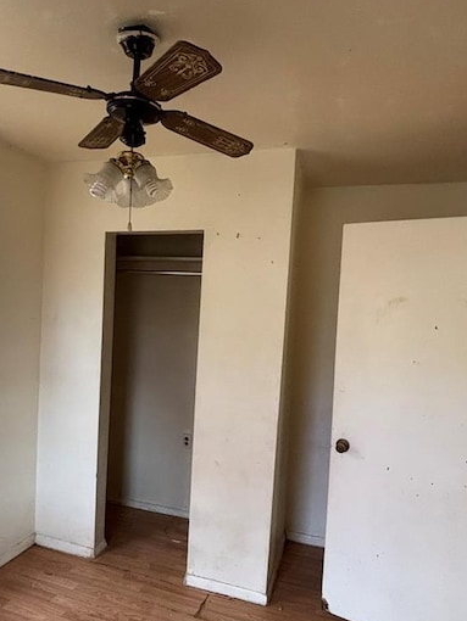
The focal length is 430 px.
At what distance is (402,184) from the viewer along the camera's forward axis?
2913mm

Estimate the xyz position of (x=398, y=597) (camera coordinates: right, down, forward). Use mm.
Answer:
(799, 1412, 2091)

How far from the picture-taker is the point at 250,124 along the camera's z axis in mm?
2043

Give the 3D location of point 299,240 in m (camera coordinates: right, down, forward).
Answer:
(0.42, -0.45, 2.90)

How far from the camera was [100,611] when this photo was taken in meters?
2.12

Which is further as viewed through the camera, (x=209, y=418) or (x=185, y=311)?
(x=185, y=311)

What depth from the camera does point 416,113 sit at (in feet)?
6.29

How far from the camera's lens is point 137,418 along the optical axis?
3.36 m

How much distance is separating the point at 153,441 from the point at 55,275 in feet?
4.88

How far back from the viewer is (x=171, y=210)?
8.08 ft

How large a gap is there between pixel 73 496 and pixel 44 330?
1.06 meters

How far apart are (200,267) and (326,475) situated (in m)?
1.72

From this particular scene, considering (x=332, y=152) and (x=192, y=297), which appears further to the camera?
(x=192, y=297)

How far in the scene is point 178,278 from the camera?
328 centimetres

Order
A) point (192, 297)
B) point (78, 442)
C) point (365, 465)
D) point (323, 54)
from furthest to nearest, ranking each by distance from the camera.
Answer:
1. point (192, 297)
2. point (78, 442)
3. point (365, 465)
4. point (323, 54)

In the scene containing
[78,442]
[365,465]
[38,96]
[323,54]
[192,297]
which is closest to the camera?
[323,54]

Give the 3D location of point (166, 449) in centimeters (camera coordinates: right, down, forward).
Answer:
(-53, 109, 329)

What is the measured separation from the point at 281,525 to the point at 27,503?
1624mm

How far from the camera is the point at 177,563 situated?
2.61m

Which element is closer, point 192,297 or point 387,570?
point 387,570

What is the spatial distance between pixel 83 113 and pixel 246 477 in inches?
77.9

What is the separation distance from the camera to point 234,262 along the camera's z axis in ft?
7.74

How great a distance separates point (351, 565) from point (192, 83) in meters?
2.30
